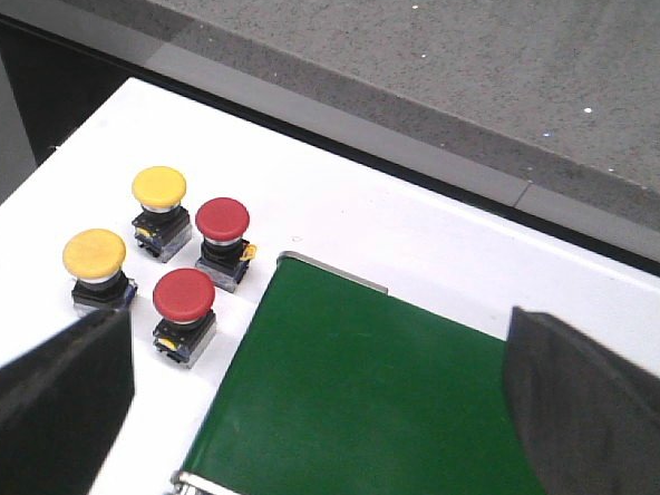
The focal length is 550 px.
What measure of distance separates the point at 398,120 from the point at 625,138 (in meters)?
0.202

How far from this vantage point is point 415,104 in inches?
18.51

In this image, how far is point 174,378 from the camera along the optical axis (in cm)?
38.9

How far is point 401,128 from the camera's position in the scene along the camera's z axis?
49.6 centimetres

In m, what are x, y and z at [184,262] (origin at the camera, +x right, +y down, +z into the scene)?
(-0.118, 0.012, 0.443)

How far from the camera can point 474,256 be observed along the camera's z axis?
504mm

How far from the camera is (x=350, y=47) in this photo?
495 millimetres

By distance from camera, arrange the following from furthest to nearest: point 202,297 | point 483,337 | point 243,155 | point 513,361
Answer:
point 243,155 → point 483,337 → point 202,297 → point 513,361

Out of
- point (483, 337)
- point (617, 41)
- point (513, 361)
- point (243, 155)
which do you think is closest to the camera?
point (513, 361)

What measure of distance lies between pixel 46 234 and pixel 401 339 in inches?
11.47

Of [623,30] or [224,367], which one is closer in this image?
[224,367]

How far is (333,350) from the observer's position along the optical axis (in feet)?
1.149

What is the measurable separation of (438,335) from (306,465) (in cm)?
12.2

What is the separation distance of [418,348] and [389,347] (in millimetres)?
20

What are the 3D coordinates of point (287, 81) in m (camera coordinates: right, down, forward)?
(-0.040, -0.154, 0.502)

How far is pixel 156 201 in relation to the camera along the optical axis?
0.384m

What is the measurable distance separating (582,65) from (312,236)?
32.8 centimetres

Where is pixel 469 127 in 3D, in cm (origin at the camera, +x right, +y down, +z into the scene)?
(12.1, -10.3, 46.9)

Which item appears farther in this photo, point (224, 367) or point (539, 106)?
point (539, 106)

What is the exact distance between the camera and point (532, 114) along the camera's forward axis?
19.12 inches

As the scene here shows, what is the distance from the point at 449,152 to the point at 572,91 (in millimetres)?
136

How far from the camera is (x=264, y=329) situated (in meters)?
0.349

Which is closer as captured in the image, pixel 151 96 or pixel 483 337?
pixel 483 337
